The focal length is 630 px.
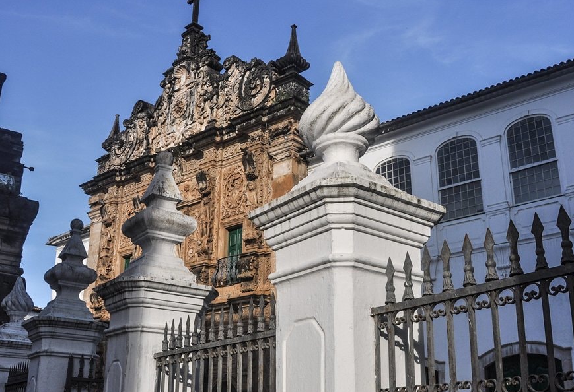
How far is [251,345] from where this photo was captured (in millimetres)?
3598

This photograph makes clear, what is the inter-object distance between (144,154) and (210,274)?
18.8ft

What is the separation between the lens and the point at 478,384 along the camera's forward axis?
95.2 inches

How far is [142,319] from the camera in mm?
4606

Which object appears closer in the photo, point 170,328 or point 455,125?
point 170,328

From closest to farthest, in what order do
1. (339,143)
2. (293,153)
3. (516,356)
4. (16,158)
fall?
1. (339,143)
2. (516,356)
3. (16,158)
4. (293,153)

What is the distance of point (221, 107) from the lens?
769 inches

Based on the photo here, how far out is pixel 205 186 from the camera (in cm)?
1850

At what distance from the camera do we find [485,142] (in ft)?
43.2

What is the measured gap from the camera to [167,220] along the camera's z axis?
5031mm

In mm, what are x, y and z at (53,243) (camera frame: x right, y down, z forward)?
(-10362, 2101, 28024)

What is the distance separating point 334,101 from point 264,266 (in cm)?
1277

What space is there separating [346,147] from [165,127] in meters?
18.3

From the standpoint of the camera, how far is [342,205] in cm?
313

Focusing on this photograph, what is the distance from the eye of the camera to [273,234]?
11.6ft

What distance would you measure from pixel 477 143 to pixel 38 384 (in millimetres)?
10313

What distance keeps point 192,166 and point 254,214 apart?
16.0 meters

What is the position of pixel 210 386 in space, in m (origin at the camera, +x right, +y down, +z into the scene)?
(-0.46, 1.15, 3.74)

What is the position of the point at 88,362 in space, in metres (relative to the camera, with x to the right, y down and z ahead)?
(-1.87, 1.58, 5.93)

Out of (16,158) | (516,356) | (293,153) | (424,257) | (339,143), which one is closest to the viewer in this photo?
(424,257)

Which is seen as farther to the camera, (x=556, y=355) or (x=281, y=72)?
(x=281, y=72)

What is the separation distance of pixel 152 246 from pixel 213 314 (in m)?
1.00

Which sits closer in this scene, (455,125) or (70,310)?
(70,310)
